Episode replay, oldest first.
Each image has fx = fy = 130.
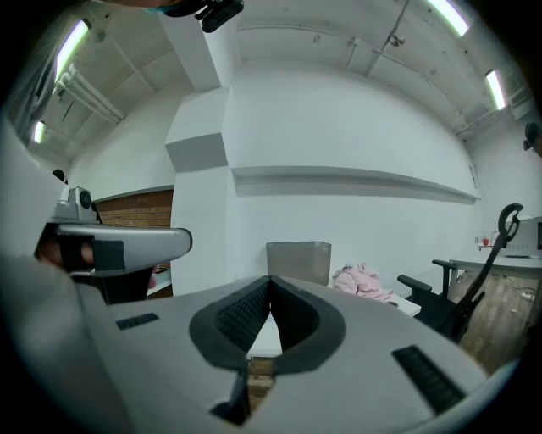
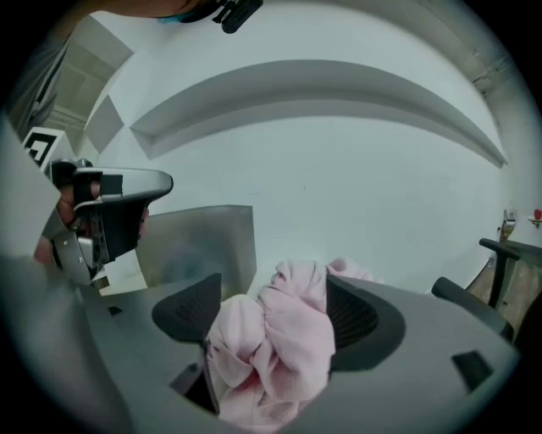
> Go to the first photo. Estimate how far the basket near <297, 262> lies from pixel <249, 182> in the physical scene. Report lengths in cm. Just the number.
63.5
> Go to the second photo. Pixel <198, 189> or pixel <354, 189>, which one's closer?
pixel <354, 189>
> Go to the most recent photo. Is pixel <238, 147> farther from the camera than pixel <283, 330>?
Yes.
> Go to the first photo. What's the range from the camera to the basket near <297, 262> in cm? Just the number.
63.1
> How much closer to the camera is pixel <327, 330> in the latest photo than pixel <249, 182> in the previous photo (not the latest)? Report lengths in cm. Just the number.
80.2
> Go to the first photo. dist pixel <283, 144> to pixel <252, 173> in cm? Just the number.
29.2
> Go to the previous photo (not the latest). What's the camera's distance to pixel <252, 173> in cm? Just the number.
86.9
